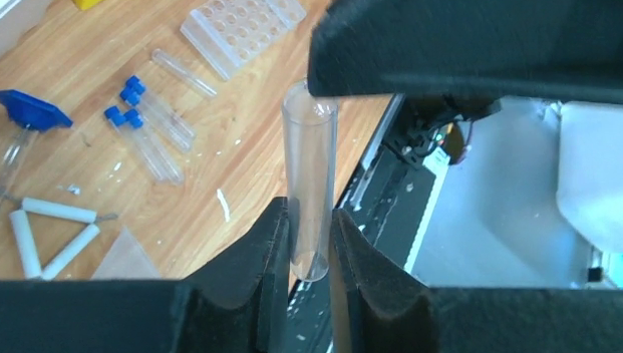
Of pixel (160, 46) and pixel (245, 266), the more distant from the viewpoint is pixel (160, 46).
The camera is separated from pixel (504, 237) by six hundred eighty-two millimetres.
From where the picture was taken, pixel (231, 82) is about four hundred eighty-two millimetres away.
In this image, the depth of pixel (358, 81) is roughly seventy-one millimetres.
